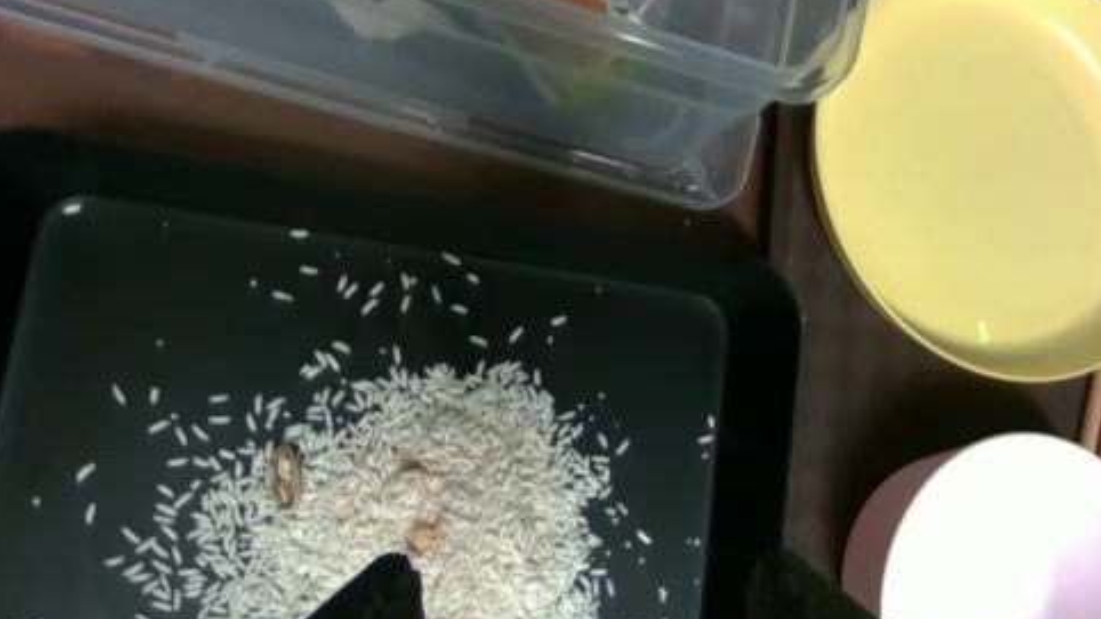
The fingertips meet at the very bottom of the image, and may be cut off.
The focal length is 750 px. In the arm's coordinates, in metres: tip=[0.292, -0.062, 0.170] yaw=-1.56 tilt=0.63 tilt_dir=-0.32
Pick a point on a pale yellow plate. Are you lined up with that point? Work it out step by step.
Pale yellow plate: at (1008, 197)
Spot straight below the gripper: (462, 486)
Gap right in the picture ≈ 0.235 m
Gap up in the picture ≈ 0.122 m
Picture right, in the arm's axes = (cos(yaw), sin(yaw)) = (cos(-1.56), sin(-1.56)) = (0.011, -1.000)
Picture up, in the arm's axes = (-sin(yaw), cos(yaw)) = (1.000, 0.011)
Move = gap right · picture right + gap up · picture up = 0.235 · (0.011, -1.000) + 0.122 · (1.000, 0.011) = (0.125, -0.234) m
New position = tip + move = (0.292, -0.062) + (0.125, -0.234) = (0.417, -0.296) m
Length of the move = √(0.125² + (-0.234)²) = 0.265 m
Lined up (within 0.02 m)? 0.265 ≥ 0.02, so no
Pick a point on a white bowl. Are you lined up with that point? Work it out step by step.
White bowl: at (1008, 558)
Spot straight below the gripper: (462, 486)
Gap right in the picture ≈ 0.222 m
Gap up in the picture ≈ -0.032 m
Picture right, in the arm's axes = (cos(yaw), sin(yaw)) = (cos(-1.56), sin(-1.56)) = (0.011, -1.000)
Picture up, in the arm's axes = (-sin(yaw), cos(yaw)) = (1.000, 0.011)
Move = gap right · picture right + gap up · picture up = 0.222 · (0.011, -1.000) + (-0.032) · (1.000, 0.011) = (-0.030, -0.222) m
New position = tip + move = (0.292, -0.062) + (-0.030, -0.222) = (0.262, -0.284) m
Length of the move = √((-0.030)² + (-0.222)²) = 0.224 m
Lined up (within 0.02 m)? 0.224 ≥ 0.02, so no
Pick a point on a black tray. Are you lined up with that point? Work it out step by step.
Black tray: at (62, 304)
Spot straight below the gripper: (462, 486)
Gap right in the picture ≈ -0.133 m
Gap up in the picture ≈ 0.059 m
Picture right, in the arm's axes = (cos(yaw), sin(yaw)) = (cos(-1.56), sin(-1.56)) = (0.011, -1.000)
Picture up, in the arm's axes = (-sin(yaw), cos(yaw)) = (1.000, 0.011)
Move = gap right · picture right + gap up · picture up = -0.133 · (0.011, -1.000) + 0.059 · (1.000, 0.011) = (0.058, 0.134) m
New position = tip + move = (0.292, -0.062) + (0.058, 0.134) = (0.350, 0.072) m
Length of the move = √(0.058² + 0.134²) = 0.146 m
Lined up (within 0.02 m)? 0.146 ≥ 0.02, so no
